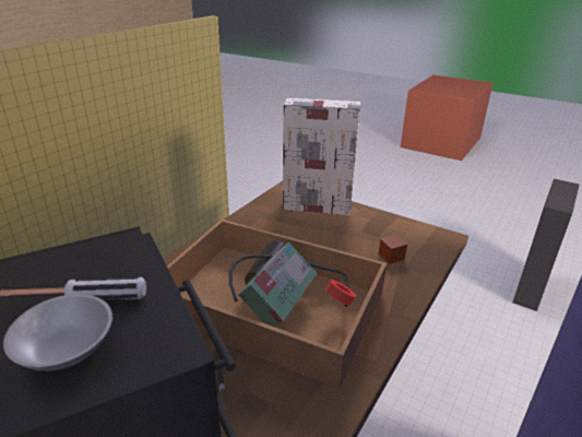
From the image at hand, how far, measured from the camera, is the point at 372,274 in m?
0.93

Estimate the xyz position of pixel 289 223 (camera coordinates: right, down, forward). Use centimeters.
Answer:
(-0.3, 1.2, 117.4)

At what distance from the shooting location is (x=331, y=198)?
1.20 metres

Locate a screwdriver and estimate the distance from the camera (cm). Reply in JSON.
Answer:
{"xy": [92, 288], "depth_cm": 46.1}

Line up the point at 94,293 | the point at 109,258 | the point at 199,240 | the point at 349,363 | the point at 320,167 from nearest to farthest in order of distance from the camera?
the point at 94,293 → the point at 109,258 → the point at 349,363 → the point at 199,240 → the point at 320,167

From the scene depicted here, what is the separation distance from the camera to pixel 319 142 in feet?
3.68

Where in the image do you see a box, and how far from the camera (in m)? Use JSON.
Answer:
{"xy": [319, 154], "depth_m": 1.139}

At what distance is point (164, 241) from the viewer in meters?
1.36

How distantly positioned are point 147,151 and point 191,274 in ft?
1.37

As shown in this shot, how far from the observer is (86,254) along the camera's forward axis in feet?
1.79

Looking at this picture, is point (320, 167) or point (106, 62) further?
point (320, 167)

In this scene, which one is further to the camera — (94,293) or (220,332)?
(220,332)

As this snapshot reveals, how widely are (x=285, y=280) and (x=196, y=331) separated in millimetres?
391

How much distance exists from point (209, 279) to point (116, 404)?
59.2 centimetres

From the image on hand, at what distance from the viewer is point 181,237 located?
1.42m

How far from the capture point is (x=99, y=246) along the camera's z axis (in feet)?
1.84

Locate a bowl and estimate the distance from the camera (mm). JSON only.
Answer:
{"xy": [58, 332], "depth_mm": 430}

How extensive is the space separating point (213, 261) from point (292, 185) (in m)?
0.31

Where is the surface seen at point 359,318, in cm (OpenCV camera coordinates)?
(11.4, 16.6, 77.3)

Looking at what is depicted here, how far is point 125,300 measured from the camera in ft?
1.56
